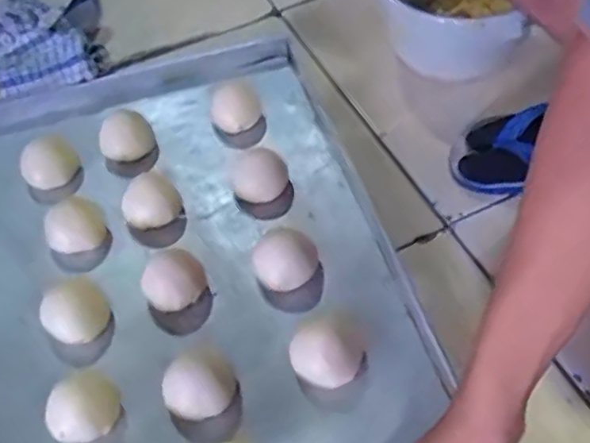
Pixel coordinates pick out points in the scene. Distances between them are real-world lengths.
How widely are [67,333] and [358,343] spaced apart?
25.7 centimetres

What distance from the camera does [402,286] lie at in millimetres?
572

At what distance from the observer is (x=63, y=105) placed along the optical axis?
0.739 meters

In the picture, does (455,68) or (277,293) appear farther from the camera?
(455,68)

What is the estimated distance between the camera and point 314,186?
64.8 cm

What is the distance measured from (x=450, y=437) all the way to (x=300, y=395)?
0.175 metres

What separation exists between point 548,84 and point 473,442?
1.559ft

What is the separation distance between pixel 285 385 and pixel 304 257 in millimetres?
115

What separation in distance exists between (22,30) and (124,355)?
45.2 cm

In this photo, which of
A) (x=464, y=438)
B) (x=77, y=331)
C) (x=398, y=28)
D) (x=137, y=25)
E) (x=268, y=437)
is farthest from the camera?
(x=137, y=25)

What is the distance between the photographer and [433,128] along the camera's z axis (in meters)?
0.722

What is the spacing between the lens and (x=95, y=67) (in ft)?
2.470

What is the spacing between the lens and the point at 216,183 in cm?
66.3

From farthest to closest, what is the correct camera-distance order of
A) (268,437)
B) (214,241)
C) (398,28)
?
(398,28) → (214,241) → (268,437)

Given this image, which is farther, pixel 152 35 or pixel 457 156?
pixel 152 35

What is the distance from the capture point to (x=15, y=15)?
780mm

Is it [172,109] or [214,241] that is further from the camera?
[172,109]

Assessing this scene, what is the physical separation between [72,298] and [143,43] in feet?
3.106

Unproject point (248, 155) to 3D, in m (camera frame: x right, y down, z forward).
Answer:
(-0.050, -0.072, 0.677)

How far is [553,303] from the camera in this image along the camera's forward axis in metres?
0.355

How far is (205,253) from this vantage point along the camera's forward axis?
59.8 centimetres

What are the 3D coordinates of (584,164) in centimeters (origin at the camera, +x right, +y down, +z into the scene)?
(16.2, -3.2, 34.6)

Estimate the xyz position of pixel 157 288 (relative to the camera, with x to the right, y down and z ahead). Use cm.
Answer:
(-12.6, 6.2, 56.8)
